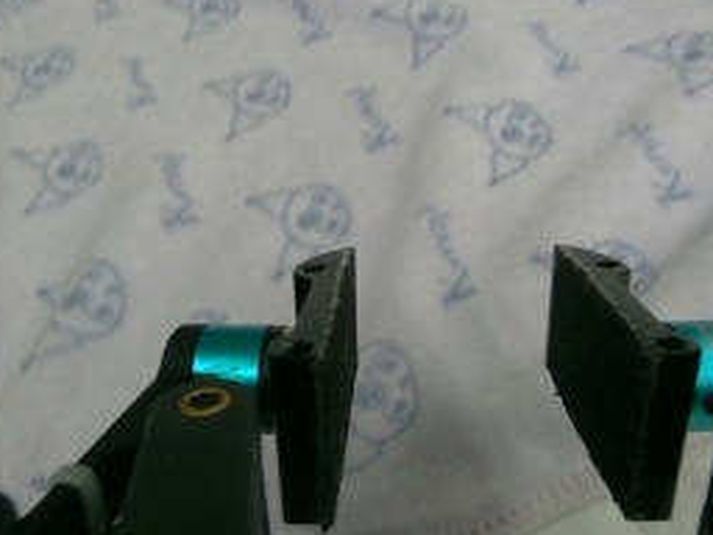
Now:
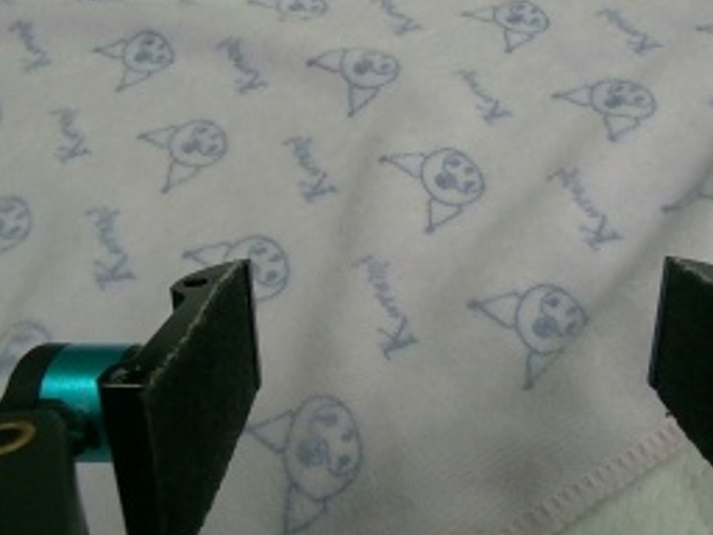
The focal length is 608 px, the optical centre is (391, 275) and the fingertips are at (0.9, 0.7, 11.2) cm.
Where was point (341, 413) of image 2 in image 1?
[398, 360]
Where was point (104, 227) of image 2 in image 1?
[171, 172]
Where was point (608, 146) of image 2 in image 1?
[684, 101]
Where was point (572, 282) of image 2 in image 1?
[640, 239]
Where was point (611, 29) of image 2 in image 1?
out of view
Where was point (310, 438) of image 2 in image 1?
[368, 383]
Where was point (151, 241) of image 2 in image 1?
[216, 186]
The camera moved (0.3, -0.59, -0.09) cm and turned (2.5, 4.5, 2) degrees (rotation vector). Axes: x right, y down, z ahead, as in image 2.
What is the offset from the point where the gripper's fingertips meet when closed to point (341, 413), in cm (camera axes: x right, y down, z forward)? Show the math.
Same point in image 1: (398, 360)
Lens distortion: small
Without the rotation = (398, 360) rotated by (-2.5, -4.5, -2) degrees = (354, 388)
Disparity in y = 388 − 413 = -25 px
Pixels from centre = 388 − 275 = 113 px
Depth = (focal length × move down − pixels from centre × move ahead) ÷ disparity = (608 × (-0.59) − 113 × (-0.09)) ÷ (-25) = (-358.72 − (-10.17)) ÷ (-25) = -348.55 ÷ (-25) = 13.9 cm
Right of the camera = (x − centre x) × depth ÷ focal length = (341 − 391) × 13.9 ÷ 608 = -1.1 cm
Down from the camera = (y − centre y) × depth ÷ focal length = (413 − 275) × 13.9 ÷ 608 = 3.2 cm
From the fingertips = (right, down, depth) − fingertips = (-1.1, 3.2, 13.9) − (0.9, 0.7, 11.2) = (-2.0, 2.5, 2.7) cm
If I closed now, would that point be between the fingertips? no
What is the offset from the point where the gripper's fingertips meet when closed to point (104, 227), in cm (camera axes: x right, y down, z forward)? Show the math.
Same point in image 1: (171, 172)
Lens distortion: small
Without the rotation = (171, 172) rotated by (-2.5, -4.5, -2) degrees = (114, 205)
Disparity in y = 205 − 227 = -22 px
Pixels from centre = 205 − 275 = -70 px
Depth = (focal length × move down − pixels from centre × move ahead) ÷ disparity = (608 × (-0.59) − (-70) × (-0.09)) ÷ (-22) = (-358.72 − 6.3) ÷ (-22) = -365.02 ÷ (-22) = 16.6 cm
Right of the camera = (x − centre x) × depth ÷ focal length = (104 − 391) × 16.6 ÷ 608 = -7.8 cm
Down from the camera = (y − centre y) × depth ÷ focal length = (227 − 275) × 16.6 ÷ 608 = -1.3 cm
From the fingertips = (right, down, depth) − fingertips = (-7.8, -1.3, 16.6) − (0.9, 0.7, 11.2) = (-8.7, -2.0, 5.4) cm
If I closed now, would that point be between the fingertips? no
